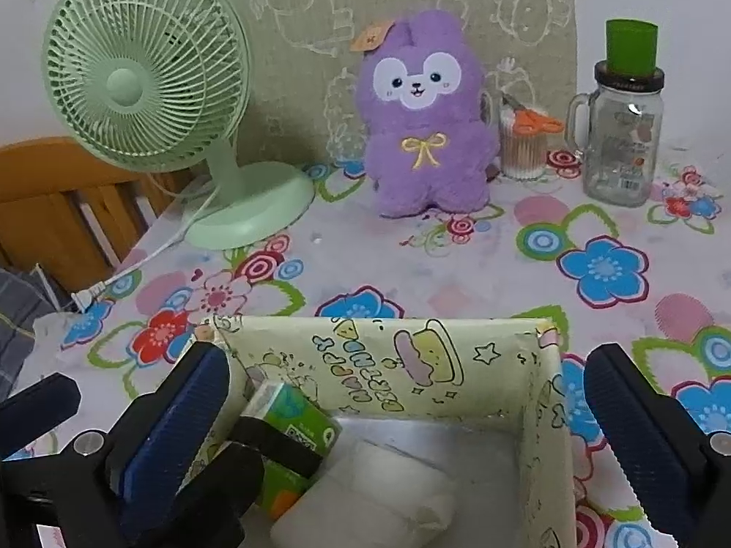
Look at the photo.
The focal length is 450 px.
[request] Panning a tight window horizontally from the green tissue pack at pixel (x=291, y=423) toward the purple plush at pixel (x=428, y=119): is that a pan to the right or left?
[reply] right
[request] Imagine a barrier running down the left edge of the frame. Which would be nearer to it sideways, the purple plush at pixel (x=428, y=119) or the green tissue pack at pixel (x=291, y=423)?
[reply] the green tissue pack
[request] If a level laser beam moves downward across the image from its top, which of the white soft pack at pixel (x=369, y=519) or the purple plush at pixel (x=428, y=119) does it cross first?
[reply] the purple plush
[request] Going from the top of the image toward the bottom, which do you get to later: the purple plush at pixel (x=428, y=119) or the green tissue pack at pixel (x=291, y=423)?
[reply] the green tissue pack
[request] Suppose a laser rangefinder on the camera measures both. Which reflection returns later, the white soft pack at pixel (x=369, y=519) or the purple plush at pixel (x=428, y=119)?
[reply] the purple plush
